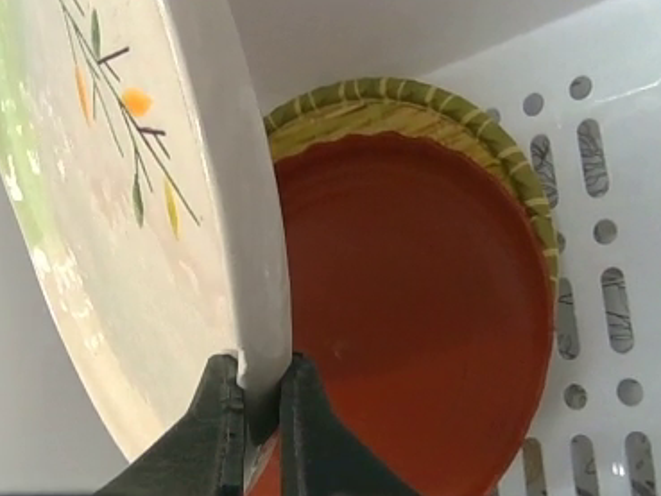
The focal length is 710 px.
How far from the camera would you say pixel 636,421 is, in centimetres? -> 24.4 cm from the camera.
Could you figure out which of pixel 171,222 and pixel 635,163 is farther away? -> Probably pixel 635,163.
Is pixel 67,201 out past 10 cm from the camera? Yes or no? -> yes
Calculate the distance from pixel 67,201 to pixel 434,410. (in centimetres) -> The distance is about 15.5 cm.
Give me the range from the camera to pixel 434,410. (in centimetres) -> About 27.0 cm from the camera.
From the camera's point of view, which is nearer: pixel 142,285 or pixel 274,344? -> Pretty sure it's pixel 274,344.
